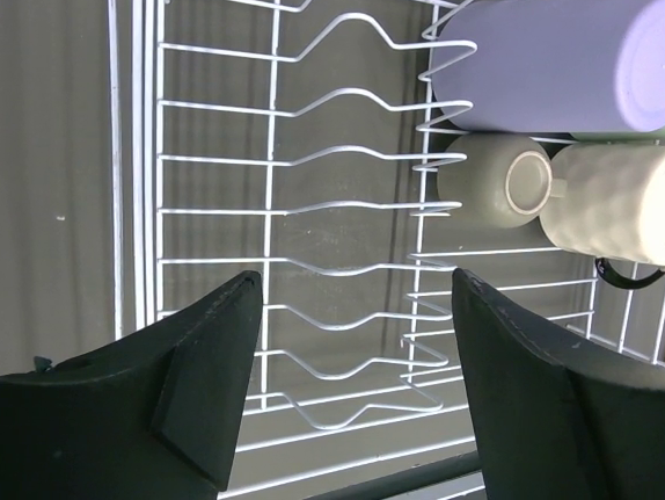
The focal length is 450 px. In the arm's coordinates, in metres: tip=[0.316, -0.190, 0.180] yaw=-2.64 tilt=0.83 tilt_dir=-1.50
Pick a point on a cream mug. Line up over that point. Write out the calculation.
Cream mug: at (630, 204)
Spot straight below the gripper: (254, 222)
Gap right in the picture ≈ 0.225 m
Gap up in the picture ≈ 0.010 m
Picture right, in the arm's axes = (cos(yaw), sin(yaw)) = (cos(-2.64), sin(-2.64)) = (-0.877, -0.481)
Picture up, in the arm's axes = (-sin(yaw), cos(yaw)) = (0.481, -0.877)
Move = gap right · picture right + gap up · picture up = 0.225 · (-0.877, -0.481) + 0.010 · (0.481, -0.877) = (-0.193, -0.117) m
Target = tip + move = (0.316, -0.190) + (-0.193, -0.117) = (0.123, -0.307) m
Length of the move = √((-0.193)² + (-0.117)²) = 0.226 m
Already lined up (within 0.02 m)? 0.226 ≥ 0.02, so no
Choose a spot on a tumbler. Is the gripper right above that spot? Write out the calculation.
Tumbler: at (555, 65)
Spot straight below the gripper: (254, 222)
Gap right in the picture ≈ 0.125 m
Gap up in the picture ≈ 0.085 m
Picture right, in the arm's axes = (cos(yaw), sin(yaw)) = (cos(-2.64), sin(-2.64)) = (-0.877, -0.481)
Picture up, in the arm's axes = (-sin(yaw), cos(yaw)) = (0.481, -0.877)
Move = gap right · picture right + gap up · picture up = 0.125 · (-0.877, -0.481) + 0.085 · (0.481, -0.877) = (-0.069, -0.135) m
Target = tip + move = (0.316, -0.190) + (-0.069, -0.135) = (0.247, -0.325) m
Length of the move = √((-0.069)² + (-0.135)²) = 0.152 m
Lined up (within 0.02 m)? 0.152 ≥ 0.02, so no
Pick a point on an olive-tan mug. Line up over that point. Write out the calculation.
Olive-tan mug: at (491, 181)
Spot straight below the gripper: (254, 222)
Gap right in the picture ≈ 0.132 m
Gap up in the picture ≈ 0.026 m
Picture right, in the arm's axes = (cos(yaw), sin(yaw)) = (cos(-2.64), sin(-2.64)) = (-0.877, -0.481)
Picture up, in the arm's axes = (-sin(yaw), cos(yaw)) = (0.481, -0.877)
Move = gap right · picture right + gap up · picture up = 0.132 · (-0.877, -0.481) + 0.026 · (0.481, -0.877) = (-0.103, -0.086) m
Target = tip + move = (0.316, -0.190) + (-0.103, -0.086) = (0.213, -0.276) m
Length of the move = √((-0.103)² + (-0.086)²) = 0.134 m
Already lined up (within 0.02 m)? 0.134 ≥ 0.02, so no
